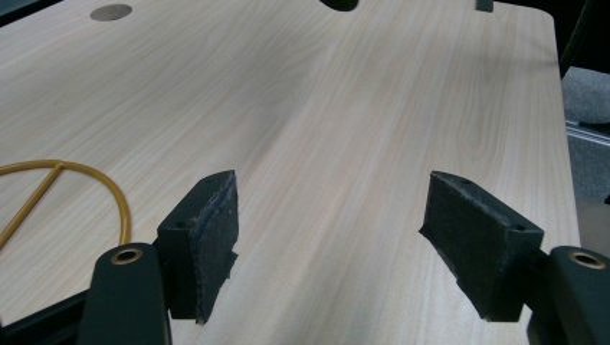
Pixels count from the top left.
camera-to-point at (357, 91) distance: 29.8 cm
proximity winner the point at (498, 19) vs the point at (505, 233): the point at (505, 233)
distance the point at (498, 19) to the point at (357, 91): 24.9 cm
